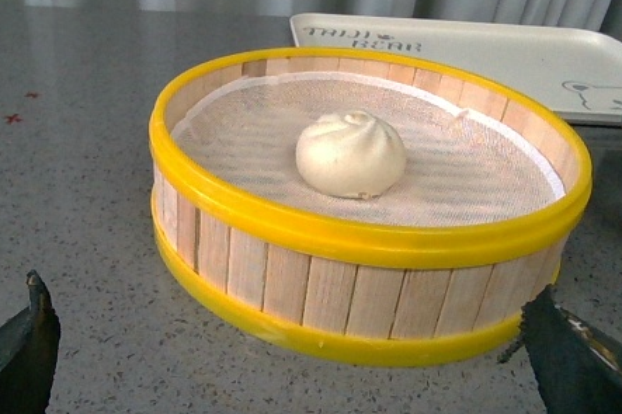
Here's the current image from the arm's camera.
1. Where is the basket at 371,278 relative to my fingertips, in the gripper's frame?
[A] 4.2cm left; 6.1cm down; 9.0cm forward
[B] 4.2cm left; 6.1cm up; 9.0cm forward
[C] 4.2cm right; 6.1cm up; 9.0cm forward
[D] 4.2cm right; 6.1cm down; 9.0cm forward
D
